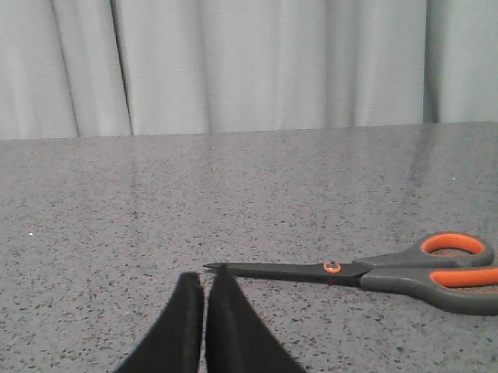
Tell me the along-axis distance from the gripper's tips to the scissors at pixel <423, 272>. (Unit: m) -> 0.136 m.
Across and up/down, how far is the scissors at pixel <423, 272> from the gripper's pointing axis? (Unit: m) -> Right 0.133 m; down 0.078 m.
